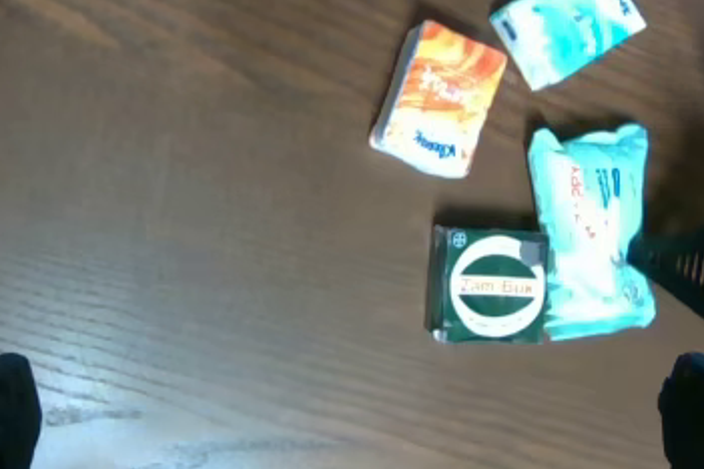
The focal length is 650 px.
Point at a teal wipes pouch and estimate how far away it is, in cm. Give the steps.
Pixel: (586, 169)
Edge pixels: (586, 136), (600, 333)
Size in the image = sqrt((600 - 586)**2 + (333 - 136)**2) = 197 px
Real size ~ 11.5 cm
Distance from the camera = focal length * real size / size in the image = 650 * 11.5 / 197 = 37.9 cm
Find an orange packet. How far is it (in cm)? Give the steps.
Pixel: (426, 133)
Edge pixels: (415, 164), (462, 36)
Size in the image = sqrt((462 - 415)**2 + (164 - 36)**2) = 136 px
Real size ~ 7.4 cm
Distance from the camera = focal length * real size / size in the image = 650 * 7.4 / 136 = 35.4 cm
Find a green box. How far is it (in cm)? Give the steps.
Pixel: (488, 287)
Edge pixels: (431, 283), (547, 290)
Size in the image = sqrt((547 - 431)**2 + (290 - 283)**2) = 116 px
Real size ~ 6.6 cm
Distance from the camera = focal length * real size / size in the image = 650 * 6.6 / 116 = 37.0 cm
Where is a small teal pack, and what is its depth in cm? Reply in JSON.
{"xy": [572, 19], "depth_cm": 36.8}
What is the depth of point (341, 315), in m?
0.364
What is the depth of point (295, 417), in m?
0.357
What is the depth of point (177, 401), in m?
0.344
